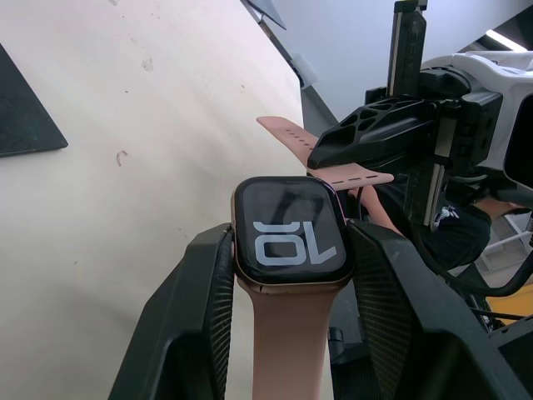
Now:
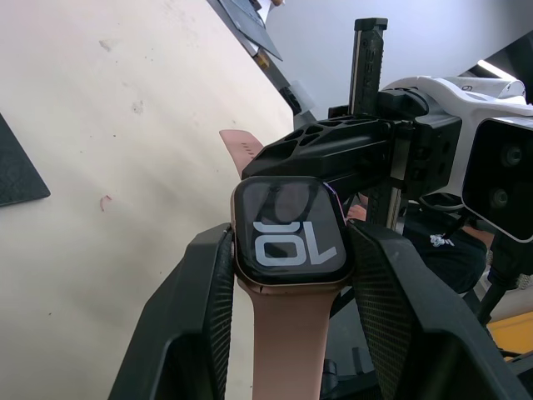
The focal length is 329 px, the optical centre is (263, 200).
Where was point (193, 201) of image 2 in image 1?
[210, 162]
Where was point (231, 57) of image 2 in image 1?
[237, 21]
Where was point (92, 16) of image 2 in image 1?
out of view
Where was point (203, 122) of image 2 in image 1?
[215, 86]
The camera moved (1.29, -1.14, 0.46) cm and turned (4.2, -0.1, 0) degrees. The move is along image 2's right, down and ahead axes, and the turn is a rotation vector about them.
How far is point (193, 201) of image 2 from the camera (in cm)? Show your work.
Match in image 1: (210, 162)
Lens distortion: small
Without the rotation = (210, 162) rotated by (-4.2, 0.1, 0) degrees = (211, 186)
Shift in x = 211 - 193 = 18 px
Pixels from centre = 211 - 263 = -52 px
Depth = (focal length * move right - pixels from centre * move ahead) / shift = (329 * 1.29 - (-52) * 0.46) / 18 = (424.41 - (-23.92)) / 18 = 448.33 / 18 = 24.9 cm
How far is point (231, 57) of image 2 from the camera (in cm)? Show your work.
Match in image 1: (237, 21)
Lens distortion: small
Without the rotation = (237, 21) rotated by (-4.2, 0.1, 0) degrees = (238, 51)
Shift in x = 238 - 231 = 7 px, too small to triangulate
Estimated depth ≈ 51.2 cm
